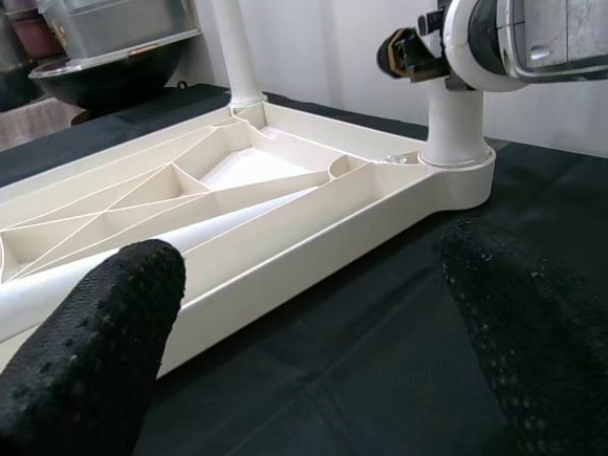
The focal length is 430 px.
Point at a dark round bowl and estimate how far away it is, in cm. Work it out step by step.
Pixel: (146, 80)
Opposite edges: (48, 92), (173, 72)
Span in pixels = √((173 - 48)² + (92 - 72)²) = 127 px
Physical span ≈ 26.6 cm
Distance = focal length × physical span / span in pixels = 430 × 26.6 / 127 = 90.1 cm
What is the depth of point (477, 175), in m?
0.32
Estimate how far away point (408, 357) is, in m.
0.23
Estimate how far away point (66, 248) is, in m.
0.30
